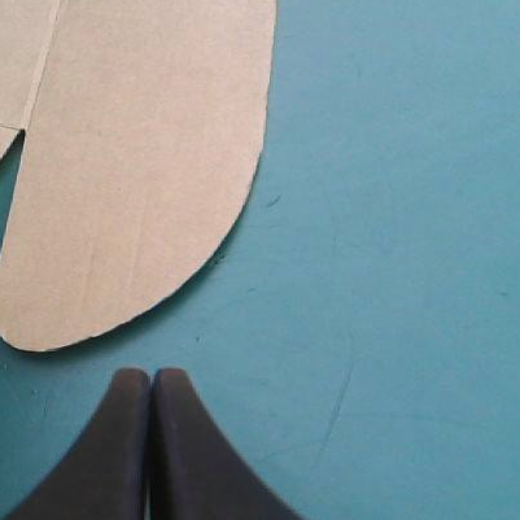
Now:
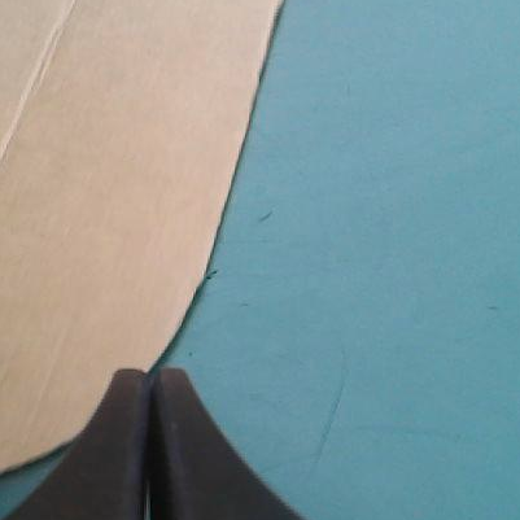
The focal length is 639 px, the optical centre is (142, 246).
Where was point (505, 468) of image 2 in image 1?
[513, 454]
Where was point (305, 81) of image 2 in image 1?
[315, 63]
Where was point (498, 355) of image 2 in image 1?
[507, 342]
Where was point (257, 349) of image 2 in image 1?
[265, 334]
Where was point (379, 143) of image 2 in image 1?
[389, 127]
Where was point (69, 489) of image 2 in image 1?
on the gripper
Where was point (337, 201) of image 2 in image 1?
[347, 186]
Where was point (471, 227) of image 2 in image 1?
[481, 213]
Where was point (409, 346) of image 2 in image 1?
[418, 332]
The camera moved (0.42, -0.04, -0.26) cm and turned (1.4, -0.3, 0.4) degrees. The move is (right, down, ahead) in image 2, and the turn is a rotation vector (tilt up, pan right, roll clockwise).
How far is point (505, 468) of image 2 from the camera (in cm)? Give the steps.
In image 1: (513, 454)
Lens distortion: small
Without the rotation = (513, 454) rotated by (-1.4, 0.3, -0.4) degrees = (522, 469)
Parallax in x = 522 − 505 = 17 px
Pixels from centre = 522 − 142 = 380 px
Depth = (focal length × move right − pixels from centre × move ahead) ÷ parallax = (639 × 0.42 − 380 × (-0.26)) ÷ 17 = (268.38 − (-98.8)) ÷ 17 = 367.18 ÷ 17 = 21.6 cm
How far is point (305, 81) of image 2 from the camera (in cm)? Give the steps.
In image 1: (315, 63)
Lens distortion: small
Without the rotation = (315, 63) rotated by (-1.4, 0.3, -0.4) degrees = (316, 78)
Parallax in x = 316 − 305 = 11 px
Pixels from centre = 316 − 142 = 174 px
Depth = (focal length × move right − pixels from centre × move ahead) ÷ parallax = (639 × 0.42 − 174 × (-0.26)) ÷ 11 = (268.38 − (-45.24)) ÷ 11 = 313.62 ÷ 11 = 28.5 cm
